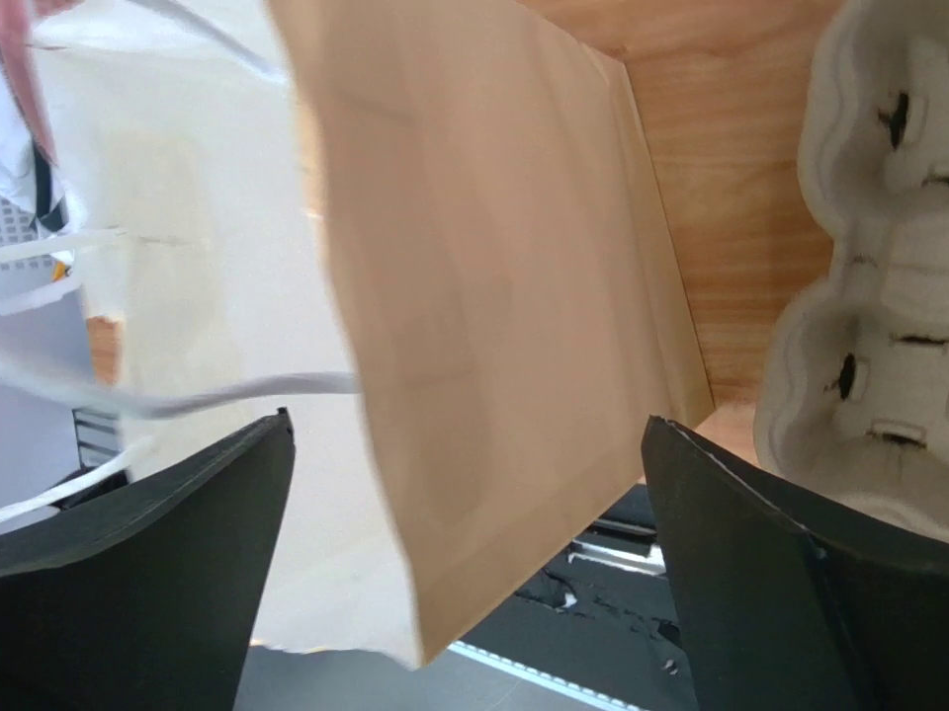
Query: Need the left-right offset of the paper bag at pixel x=474, y=279 wrt the fingertips. In centimetres, please. Answer in JSON. Positive means right.
Result: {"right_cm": 0.2}
Query: how far ahead along the gripper direction is the paper bag at pixel x=474, y=279
In centimetres, please. Answer in JSON.
Result: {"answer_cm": 5.4}
